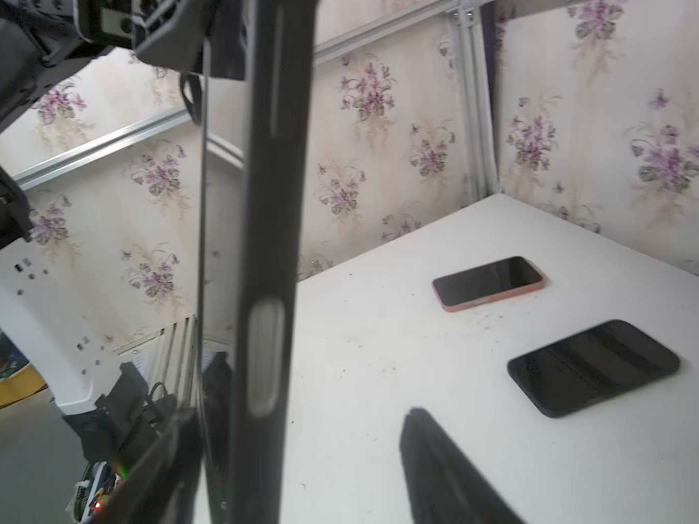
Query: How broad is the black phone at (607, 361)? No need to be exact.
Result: 8cm.
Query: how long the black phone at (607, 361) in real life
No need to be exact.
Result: 15cm.
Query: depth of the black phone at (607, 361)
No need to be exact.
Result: 38cm.
